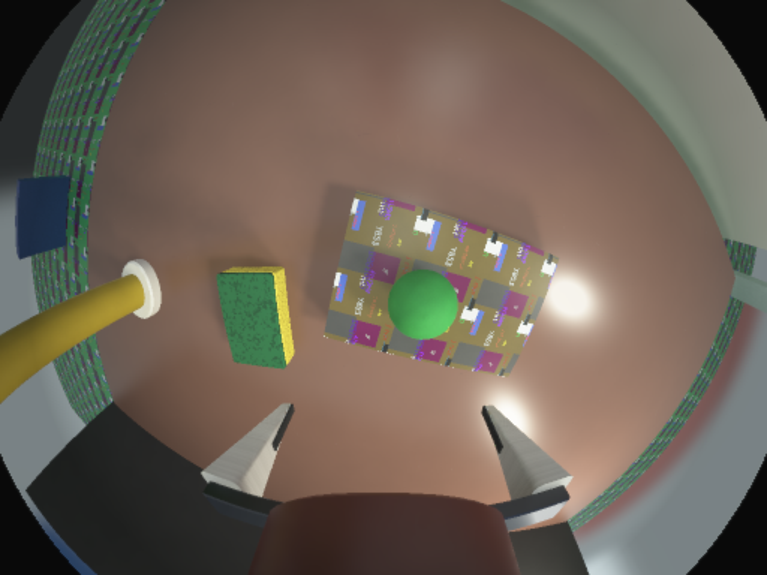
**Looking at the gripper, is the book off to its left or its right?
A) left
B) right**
B

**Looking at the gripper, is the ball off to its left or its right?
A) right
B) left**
A

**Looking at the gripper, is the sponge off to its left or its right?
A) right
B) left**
B

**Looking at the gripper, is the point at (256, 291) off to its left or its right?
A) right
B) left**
B

